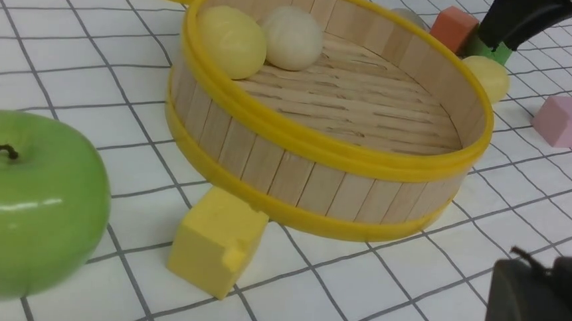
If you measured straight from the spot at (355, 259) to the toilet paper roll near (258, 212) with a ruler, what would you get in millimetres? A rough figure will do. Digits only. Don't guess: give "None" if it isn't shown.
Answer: None
What's the z-distance of the spot at (373, 111) from the camera in millimetres? A rough figure will do. Digits only.
Answer: 428
At which pixel can you see an orange cube, and how far away, in millimetres? Don't guess: give "None" if it isn't shown.
Answer: (454, 26), 610 millimetres
distance from camera to the basket near (303, 140) in millimetres? A rough figure will do. Digits only. Don't guess: give "None" if it isn't shown.
Answer: 316
